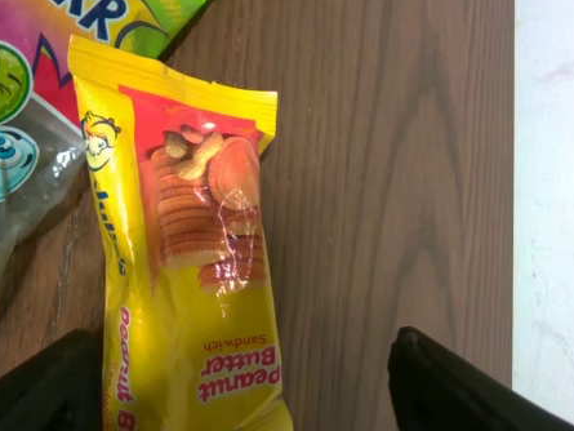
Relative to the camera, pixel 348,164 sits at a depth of 18.3 centimeters.
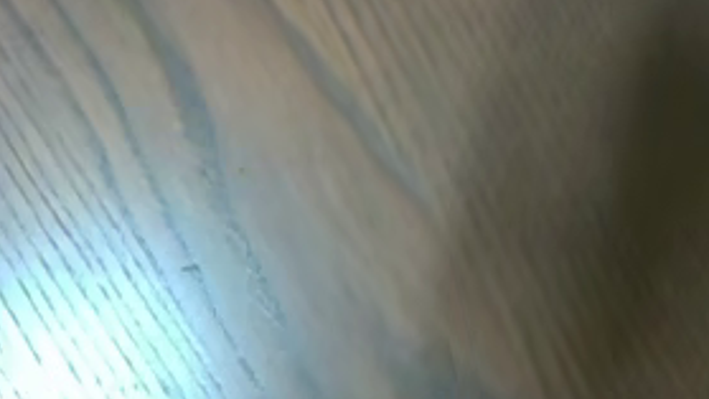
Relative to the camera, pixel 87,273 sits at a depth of 31.0 centimeters.
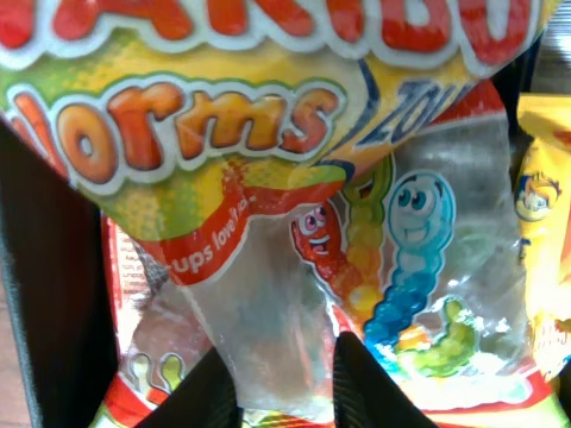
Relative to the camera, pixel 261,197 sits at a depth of 8.0 centimeters.
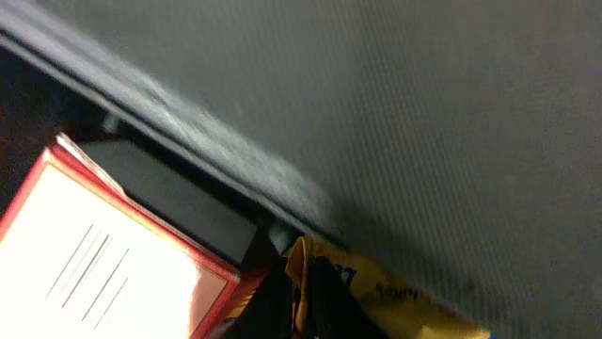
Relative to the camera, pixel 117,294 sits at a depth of 7.4 centimeters.
